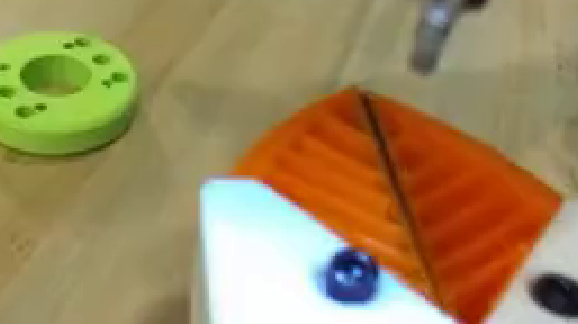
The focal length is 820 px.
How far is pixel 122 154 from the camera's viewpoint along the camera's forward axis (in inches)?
16.31

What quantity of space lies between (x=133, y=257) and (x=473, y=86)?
249mm

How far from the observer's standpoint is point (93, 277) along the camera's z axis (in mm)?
354

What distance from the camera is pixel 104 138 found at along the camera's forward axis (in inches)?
16.23

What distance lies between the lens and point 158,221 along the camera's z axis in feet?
1.263

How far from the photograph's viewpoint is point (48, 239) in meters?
0.364

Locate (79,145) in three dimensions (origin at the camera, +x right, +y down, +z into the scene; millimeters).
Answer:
(-105, -8, 405)

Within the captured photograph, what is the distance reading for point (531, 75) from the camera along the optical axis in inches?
21.12

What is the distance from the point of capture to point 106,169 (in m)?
0.404

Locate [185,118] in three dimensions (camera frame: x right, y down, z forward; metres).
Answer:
(-0.056, -0.024, 0.445)

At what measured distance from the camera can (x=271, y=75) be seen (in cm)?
48.9

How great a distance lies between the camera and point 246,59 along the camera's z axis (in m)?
0.497

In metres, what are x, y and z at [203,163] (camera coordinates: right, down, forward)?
(-0.044, 0.001, 0.421)

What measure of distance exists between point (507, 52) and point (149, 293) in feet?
1.010

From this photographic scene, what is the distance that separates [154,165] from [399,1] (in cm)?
24.9
